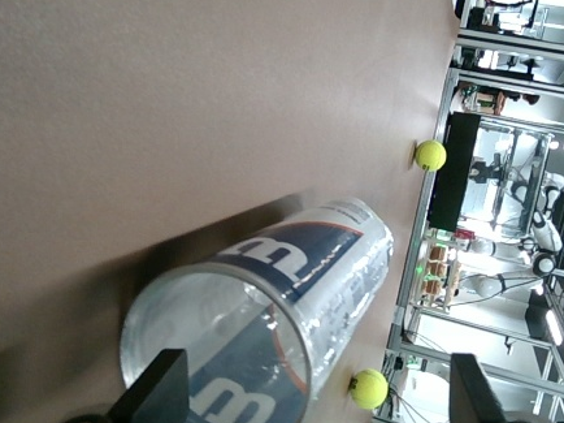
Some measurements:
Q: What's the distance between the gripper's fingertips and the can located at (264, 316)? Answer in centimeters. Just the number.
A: 8.5
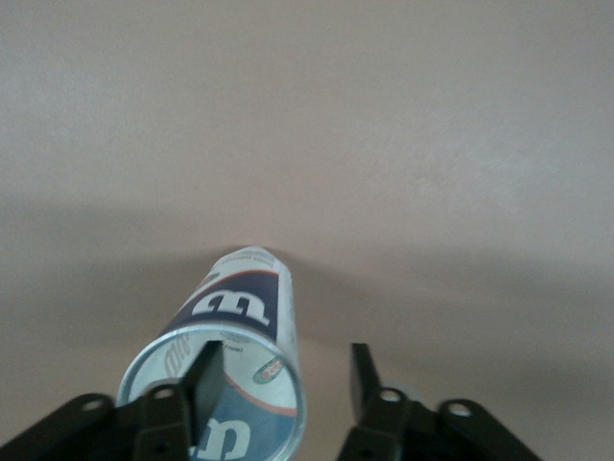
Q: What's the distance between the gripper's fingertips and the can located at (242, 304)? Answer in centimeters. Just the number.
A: 3.9
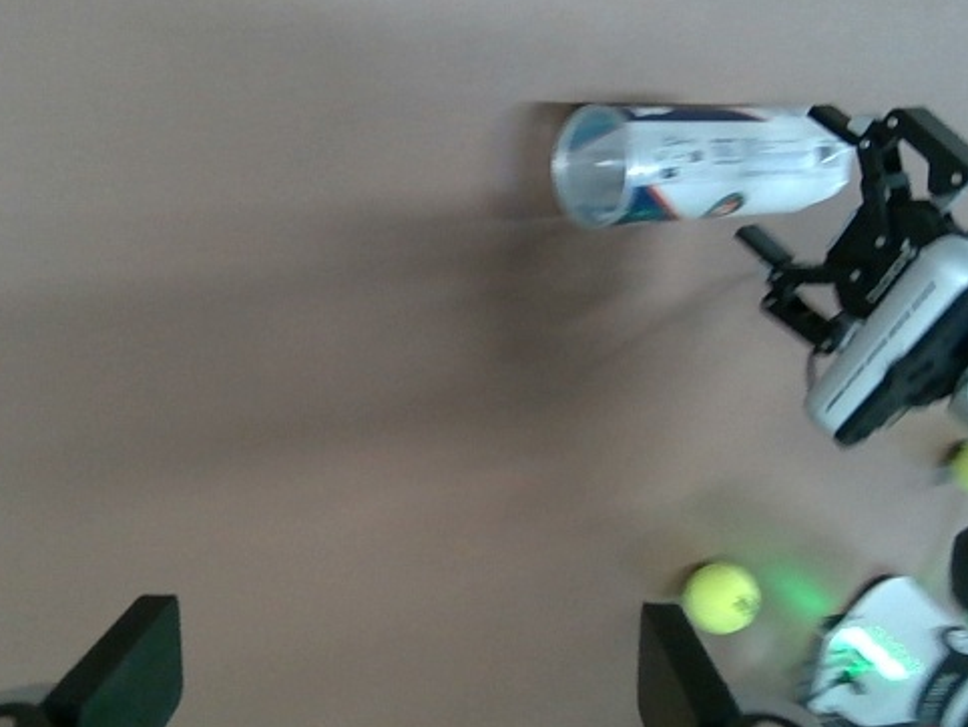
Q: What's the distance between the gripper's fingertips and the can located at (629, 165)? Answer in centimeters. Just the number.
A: 35.5
